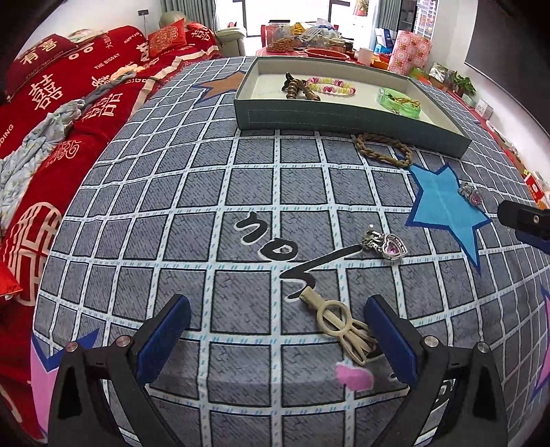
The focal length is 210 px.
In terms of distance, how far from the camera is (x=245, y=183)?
158 millimetres

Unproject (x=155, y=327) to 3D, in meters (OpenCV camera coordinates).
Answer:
(-0.053, 0.040, 0.075)

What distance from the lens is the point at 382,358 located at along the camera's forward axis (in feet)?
0.311

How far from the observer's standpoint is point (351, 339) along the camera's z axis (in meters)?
0.100

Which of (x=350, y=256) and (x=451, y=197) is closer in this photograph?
(x=350, y=256)

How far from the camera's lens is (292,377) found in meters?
0.093

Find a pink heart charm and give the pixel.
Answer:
(386, 244)

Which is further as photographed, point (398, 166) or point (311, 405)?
point (398, 166)

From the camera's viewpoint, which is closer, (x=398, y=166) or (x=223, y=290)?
(x=223, y=290)

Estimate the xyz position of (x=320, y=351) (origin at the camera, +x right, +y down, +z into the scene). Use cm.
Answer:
(2.3, 6.2, 10.0)

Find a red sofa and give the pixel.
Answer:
[29, 117]

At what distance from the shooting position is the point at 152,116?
9.29 inches

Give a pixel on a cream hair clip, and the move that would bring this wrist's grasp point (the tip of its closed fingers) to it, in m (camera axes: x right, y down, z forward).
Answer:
[341,326], offset (0.035, 0.014, -0.027)

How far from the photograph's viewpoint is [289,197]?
0.494ft

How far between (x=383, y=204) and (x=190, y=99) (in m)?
0.301

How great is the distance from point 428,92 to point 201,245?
59.5cm

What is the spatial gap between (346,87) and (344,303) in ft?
0.999

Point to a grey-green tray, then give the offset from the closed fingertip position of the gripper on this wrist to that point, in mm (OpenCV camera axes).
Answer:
[344, 118], offset (65, -148, 45)

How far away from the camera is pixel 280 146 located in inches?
7.11

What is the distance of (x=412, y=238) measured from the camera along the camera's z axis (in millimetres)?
133

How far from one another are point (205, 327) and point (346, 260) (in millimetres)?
92

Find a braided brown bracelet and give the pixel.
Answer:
[383, 149]
